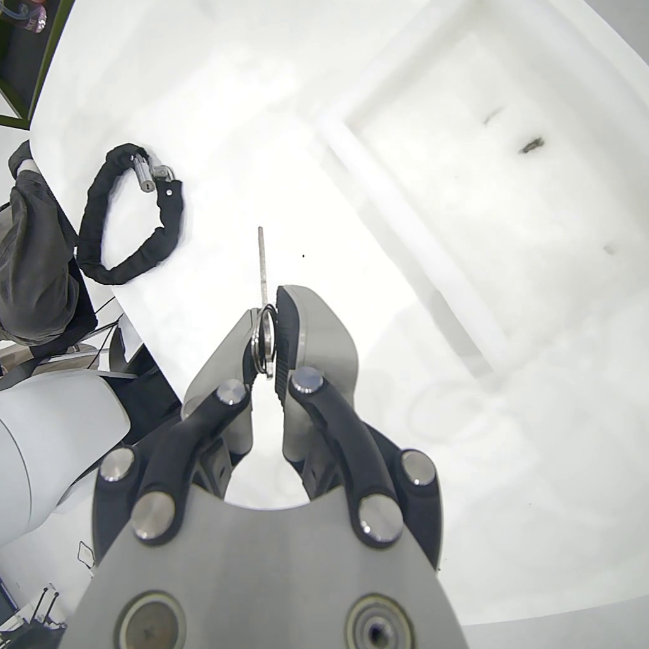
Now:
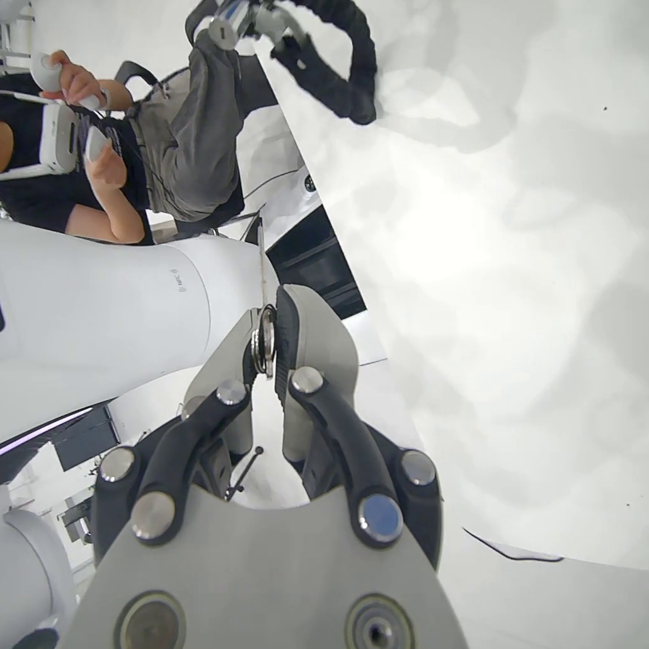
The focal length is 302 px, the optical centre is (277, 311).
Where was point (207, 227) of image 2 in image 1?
[65, 344]
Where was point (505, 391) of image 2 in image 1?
hidden
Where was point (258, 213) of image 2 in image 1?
[116, 324]
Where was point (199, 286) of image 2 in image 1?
[10, 446]
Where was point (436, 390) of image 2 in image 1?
[273, 493]
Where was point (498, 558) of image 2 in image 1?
hidden
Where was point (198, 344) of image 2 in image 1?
[18, 512]
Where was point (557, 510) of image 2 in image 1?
hidden
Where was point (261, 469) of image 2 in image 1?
hidden
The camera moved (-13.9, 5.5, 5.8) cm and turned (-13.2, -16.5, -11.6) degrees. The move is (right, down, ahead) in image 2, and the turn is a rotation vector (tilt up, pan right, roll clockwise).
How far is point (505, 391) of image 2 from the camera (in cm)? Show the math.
Same point in image 1: hidden, so can't triangulate
Estimated depth: about 33.9 cm
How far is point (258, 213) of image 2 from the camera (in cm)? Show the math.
Same point in image 1: (116, 324)
Lens distortion: small
Corrected for the turn = (116, 324) rotated by (13.2, 16.5, 11.6) degrees = (220, 234)
Parallax in x = 220 - 258 = -38 px
Pixels from centre = 220 - 277 = -57 px
Depth = (focal length * move right - pixels from centre * move ahead) / parallax = (302 * (-13.9) - (-57) * 5.8) / (-38) = (-4197.8 - (-330.6)) / (-38) = -3867.2 / (-38) = 101.8 cm
